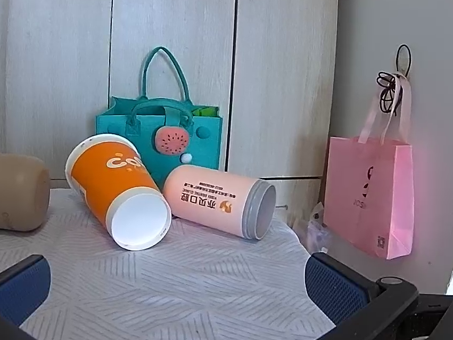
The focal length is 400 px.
To drag the orange cup toward the centre of the photo, which way should it be pulled, right or left?
right
Sliding the camera sideways to centre the orange cup, which way should it move, left or right?
left
